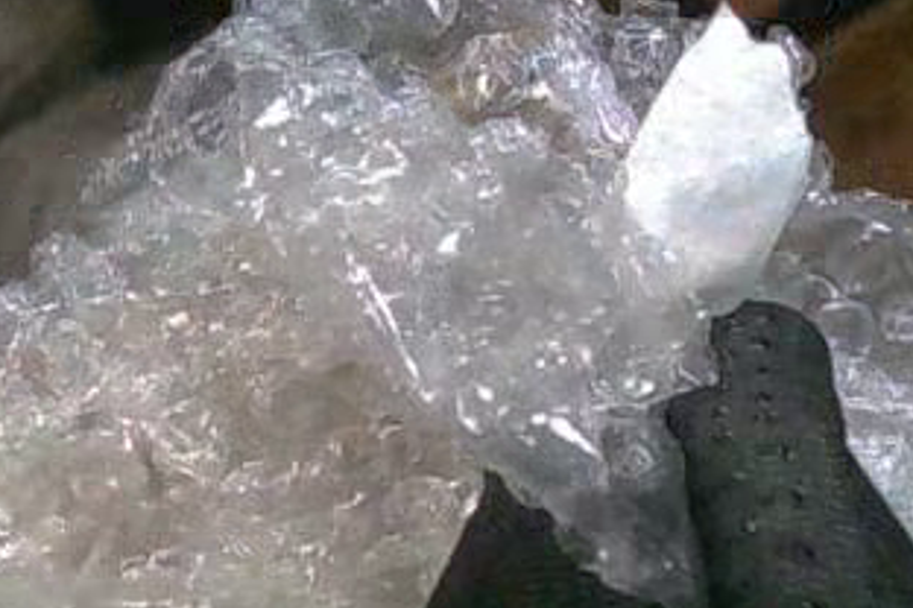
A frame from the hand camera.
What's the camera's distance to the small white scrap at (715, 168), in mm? About 83 millimetres
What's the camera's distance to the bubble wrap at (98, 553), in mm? About 106 millimetres
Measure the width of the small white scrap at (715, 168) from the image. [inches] About 0.5 inches
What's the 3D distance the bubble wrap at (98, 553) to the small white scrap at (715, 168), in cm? About 6.5 centimetres
